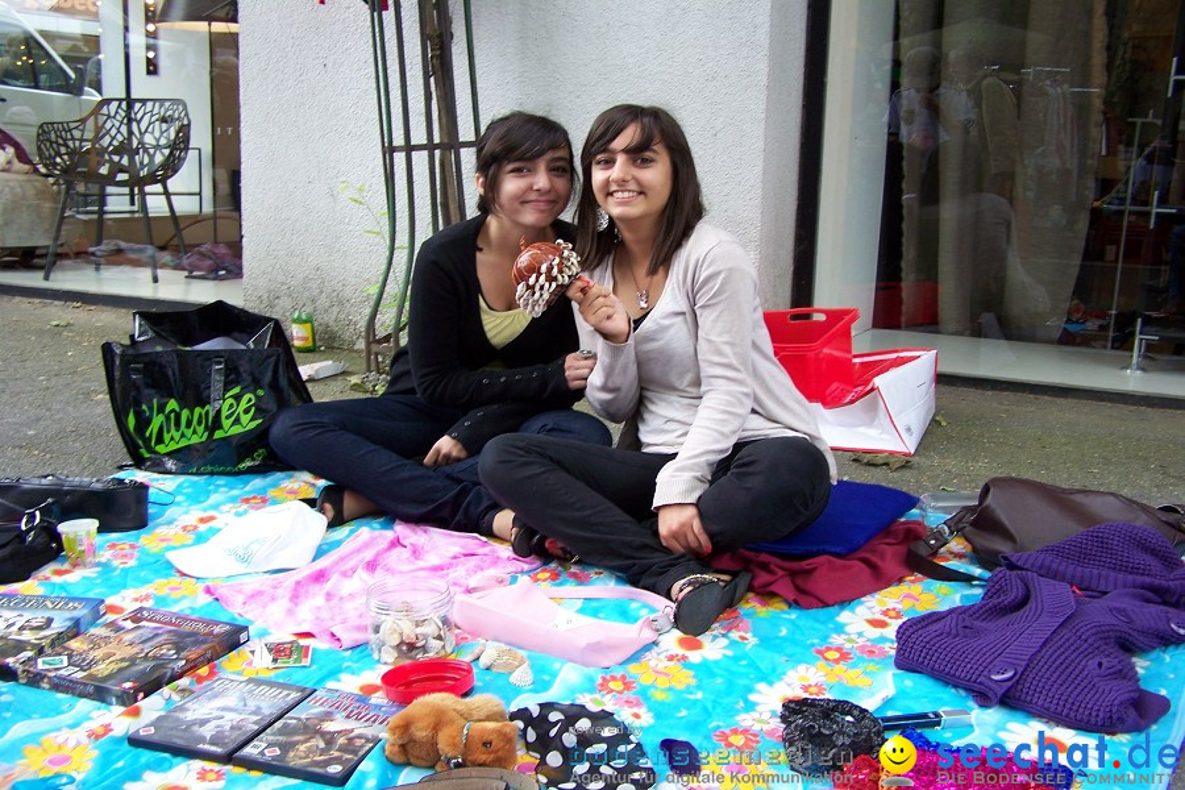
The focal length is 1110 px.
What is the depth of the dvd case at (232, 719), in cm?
212.3
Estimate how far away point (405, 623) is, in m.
2.457
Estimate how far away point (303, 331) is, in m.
5.922
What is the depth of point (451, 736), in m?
1.981
